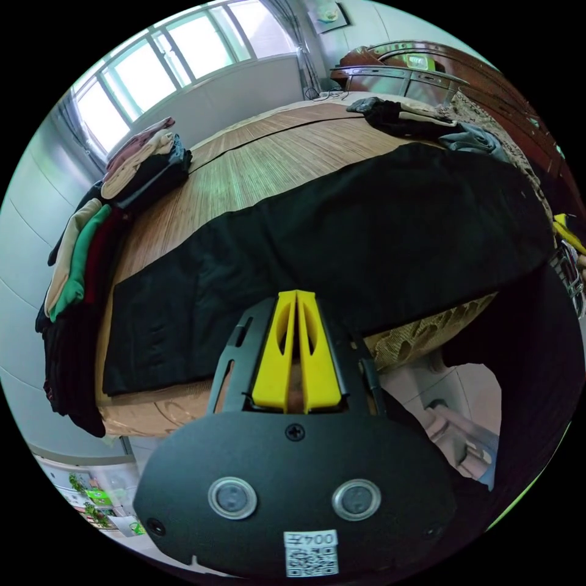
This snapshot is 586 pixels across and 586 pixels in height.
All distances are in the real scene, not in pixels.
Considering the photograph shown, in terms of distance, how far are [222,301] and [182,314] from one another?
0.283 ft

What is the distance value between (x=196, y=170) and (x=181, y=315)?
2.597 feet

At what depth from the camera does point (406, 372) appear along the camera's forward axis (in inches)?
27.53

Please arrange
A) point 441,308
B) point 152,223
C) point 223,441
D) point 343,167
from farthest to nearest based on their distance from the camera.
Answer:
1. point 152,223
2. point 343,167
3. point 441,308
4. point 223,441

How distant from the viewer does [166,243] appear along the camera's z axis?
1.202 feet

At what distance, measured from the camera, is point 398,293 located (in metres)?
0.18

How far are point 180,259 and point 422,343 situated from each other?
461 millimetres

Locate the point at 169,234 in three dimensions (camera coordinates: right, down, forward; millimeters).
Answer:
(-359, -182, 385)

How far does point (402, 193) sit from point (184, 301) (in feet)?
1.39

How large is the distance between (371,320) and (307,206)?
218 mm

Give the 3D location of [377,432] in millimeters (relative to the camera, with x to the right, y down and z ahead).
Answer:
(27, 45, 44)

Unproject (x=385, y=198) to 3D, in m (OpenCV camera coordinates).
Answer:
(0.150, -0.169, 0.239)

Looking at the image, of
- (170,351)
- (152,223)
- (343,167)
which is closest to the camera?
(170,351)

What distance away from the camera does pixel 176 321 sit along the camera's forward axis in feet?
0.80

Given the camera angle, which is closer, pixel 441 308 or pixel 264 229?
pixel 441 308

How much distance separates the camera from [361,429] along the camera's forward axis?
45 millimetres

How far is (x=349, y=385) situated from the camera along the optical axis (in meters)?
0.07

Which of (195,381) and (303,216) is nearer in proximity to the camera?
(195,381)

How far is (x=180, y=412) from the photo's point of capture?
7.71 inches

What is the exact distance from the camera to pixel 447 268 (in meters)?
0.17

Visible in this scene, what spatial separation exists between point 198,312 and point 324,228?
229 millimetres

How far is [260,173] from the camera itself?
1.300ft
